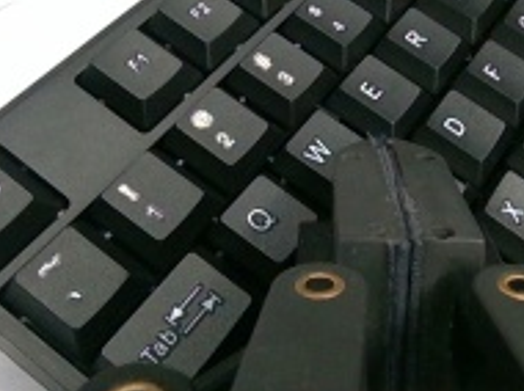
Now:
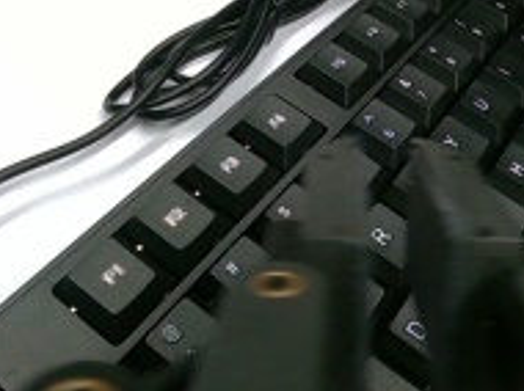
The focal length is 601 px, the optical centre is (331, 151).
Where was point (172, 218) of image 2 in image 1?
[197, 12]
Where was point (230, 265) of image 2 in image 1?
[261, 59]
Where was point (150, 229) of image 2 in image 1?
[175, 23]
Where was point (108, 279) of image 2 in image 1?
[134, 67]
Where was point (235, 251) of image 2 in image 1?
[266, 47]
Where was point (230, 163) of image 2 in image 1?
out of view
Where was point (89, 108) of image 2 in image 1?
out of view
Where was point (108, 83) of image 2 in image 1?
out of view
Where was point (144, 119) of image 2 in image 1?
out of view
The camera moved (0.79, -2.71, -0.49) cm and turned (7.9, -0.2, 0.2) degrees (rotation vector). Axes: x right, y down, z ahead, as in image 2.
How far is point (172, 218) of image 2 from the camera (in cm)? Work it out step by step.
Same point in image 1: (197, 12)
Lens distortion: small
Corrected for the turn = (197, 12) rotated by (-7.9, 0.2, -0.2) degrees = (202, 98)
Shift in y = 98 - 218 = -120 px
Pixels from centre = 98 - 151 = -53 px
Depth = (focal length × move down - pixels from centre × move ahead) / shift = (601 × (-2.71) - (-53) × (-0.49)) / (-120) = (-1628.71 - 25.97) / (-120) = -1654.68 / (-120) = 13.8 cm
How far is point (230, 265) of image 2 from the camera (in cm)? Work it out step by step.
Same point in image 1: (261, 59)
Lens distortion: small
Corrected for the turn = (261, 59) rotated by (-7.9, 0.2, -0.2) degrees = (264, 143)
Shift in y = 143 - 265 = -122 px
Pixels from centre = 143 - 151 = -8 px
Depth = (focal length × move down - pixels from centre × move ahead) / shift = (601 × (-2.71) - (-8) × (-0.49)) / (-122) = (-1628.71 - 3.92) / (-122) = -1632.63 / (-122) = 13.4 cm
